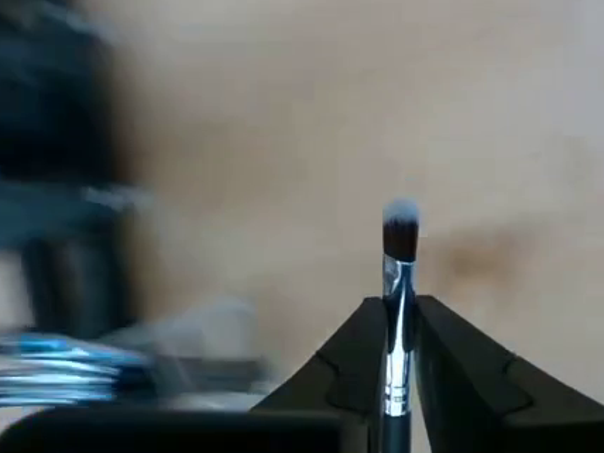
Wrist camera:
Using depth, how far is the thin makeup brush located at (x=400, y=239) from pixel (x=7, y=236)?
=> They're about 26.8 cm apart.
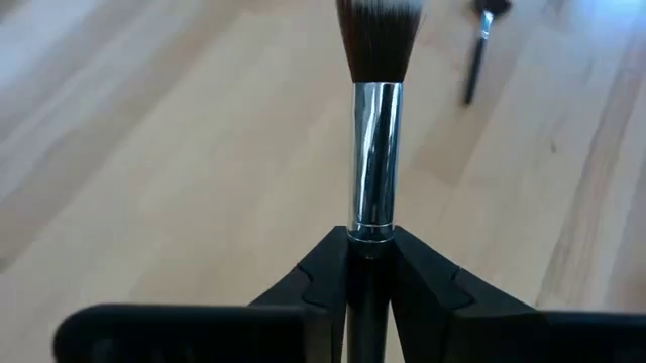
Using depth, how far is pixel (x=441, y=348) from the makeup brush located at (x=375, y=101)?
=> They're about 5.5 cm apart.
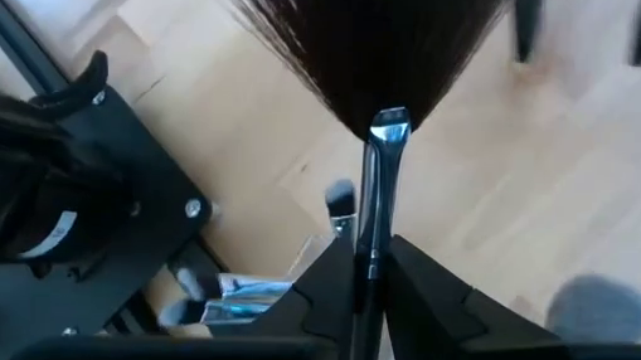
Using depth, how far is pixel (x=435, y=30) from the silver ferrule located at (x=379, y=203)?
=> They're about 3.9 cm apart.
